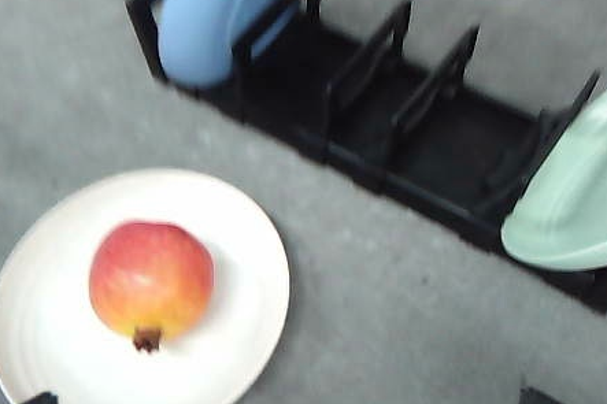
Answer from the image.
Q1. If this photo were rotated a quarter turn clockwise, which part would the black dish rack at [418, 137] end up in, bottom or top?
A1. bottom

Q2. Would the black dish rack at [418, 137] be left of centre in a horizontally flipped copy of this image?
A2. yes

